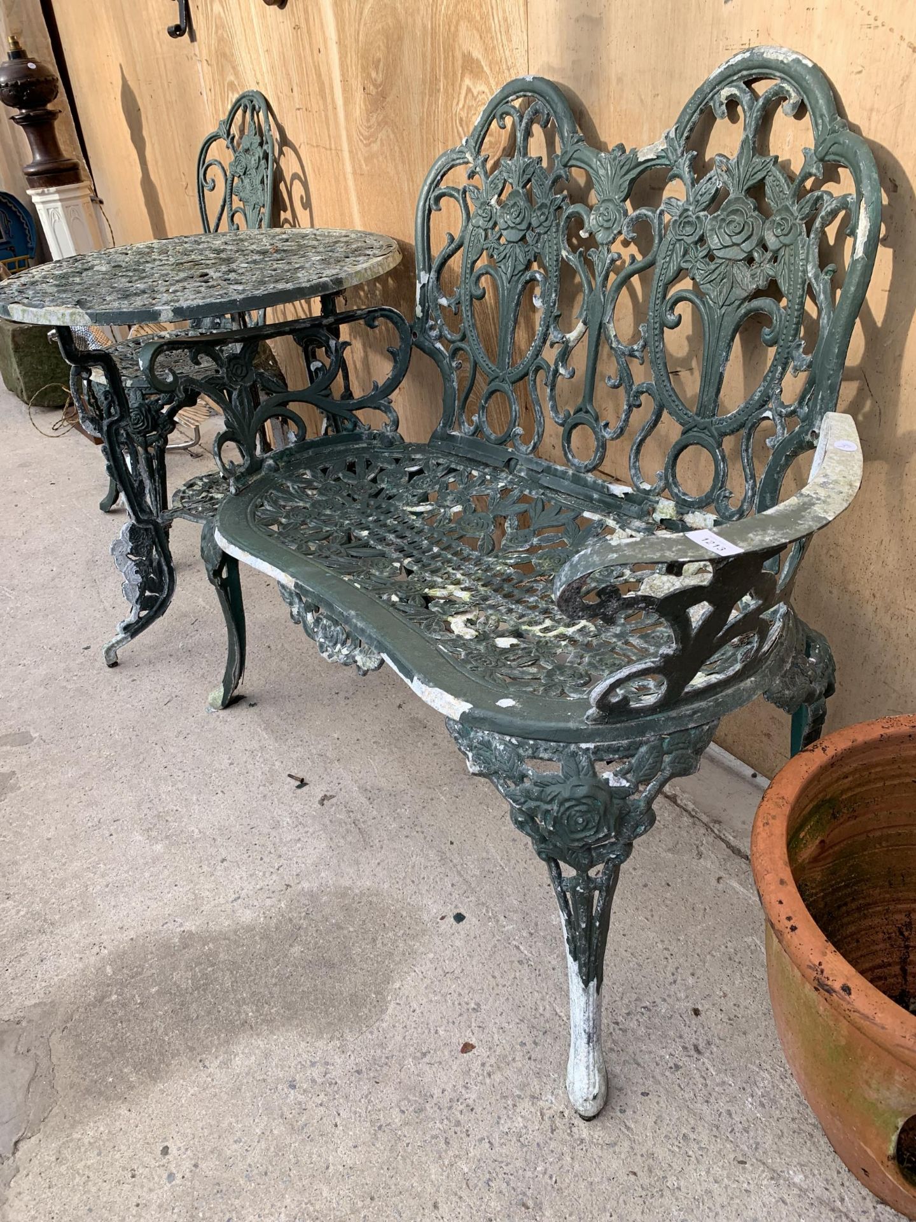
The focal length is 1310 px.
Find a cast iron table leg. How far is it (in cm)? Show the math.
Pixel: (136, 485)
Edges: (104, 351), (151, 622)
Span in pixels = √((151 - 104)² + (622 - 351)²) = 275 px
Real span ≈ 39.8 cm
Depth = focal length · real span / span in pixels = 1310 · 39.8 / 275 = 189.6 cm
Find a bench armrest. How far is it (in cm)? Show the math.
Pixel: (707, 585)
Edges: (590, 693), (861, 463)
Span in pixels = √((861 - 590)² + (693 - 463)²) = 355 px
Real span ≈ 29.2 cm
Depth = focal length · real span / span in pixels = 1310 · 29.2 / 355 = 107.8 cm
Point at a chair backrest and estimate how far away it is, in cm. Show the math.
Pixel: (642, 268)
Edges: (423, 349), (877, 216)
Span in pixels = √((877 - 423)² + (349 - 216)²) = 473 px
Real span ≈ 52.1 cm
Depth = focal length · real span / span in pixels = 1310 · 52.1 / 473 = 144.3 cm
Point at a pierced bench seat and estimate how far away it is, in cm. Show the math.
Pixel: (452, 576)
Edges: (198, 478), (764, 683)
Span in pixels = √((764 - 198)² + (683 - 478)²) = 602 px
Real span ≈ 65.8 cm
Depth = focal length · real span / span in pixels = 1310 · 65.8 / 602 = 143.2 cm
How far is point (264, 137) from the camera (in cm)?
226.1
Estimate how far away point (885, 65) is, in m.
1.19
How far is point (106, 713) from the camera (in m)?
1.91
